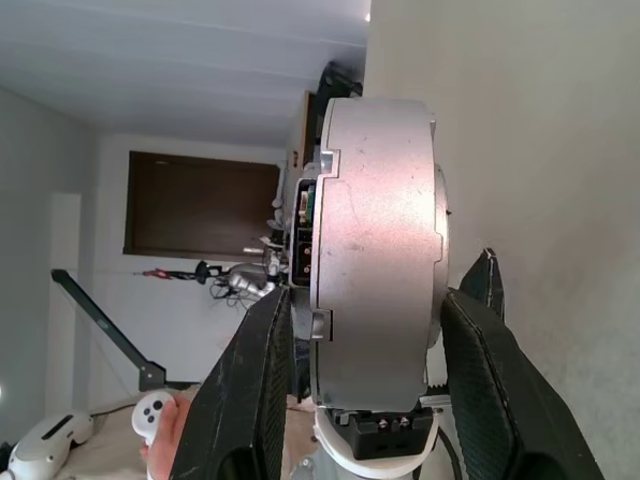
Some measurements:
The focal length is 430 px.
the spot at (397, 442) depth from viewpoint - 20.2 centimeters
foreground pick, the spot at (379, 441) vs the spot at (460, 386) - the spot at (460, 386)
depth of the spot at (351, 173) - 9.5 centimeters
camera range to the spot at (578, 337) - 20.0 centimeters
